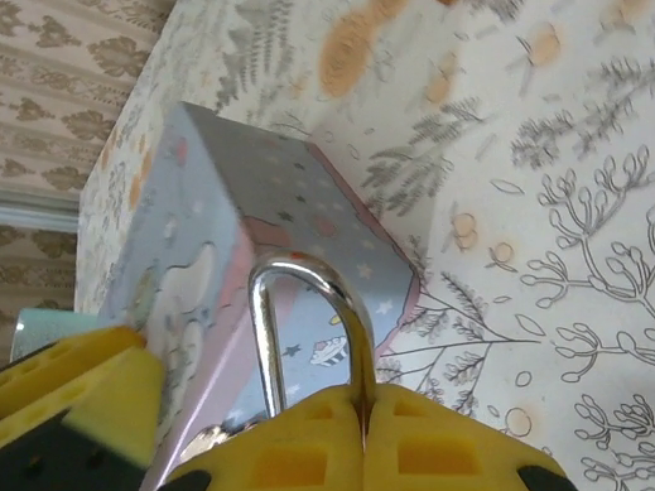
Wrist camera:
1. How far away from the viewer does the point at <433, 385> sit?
approx. 185 mm
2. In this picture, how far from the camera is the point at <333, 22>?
approx. 268 mm
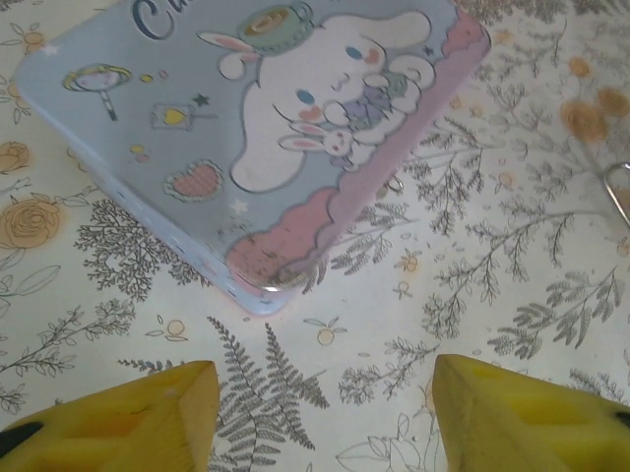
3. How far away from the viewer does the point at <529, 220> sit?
approx. 244 mm
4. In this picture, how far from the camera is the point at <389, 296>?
approx. 209 mm
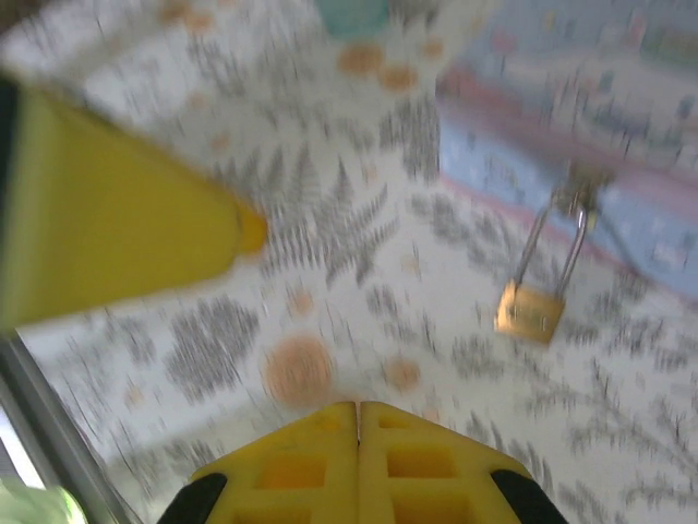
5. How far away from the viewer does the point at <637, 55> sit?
approx. 203 mm
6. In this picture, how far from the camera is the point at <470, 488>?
approx. 60 mm
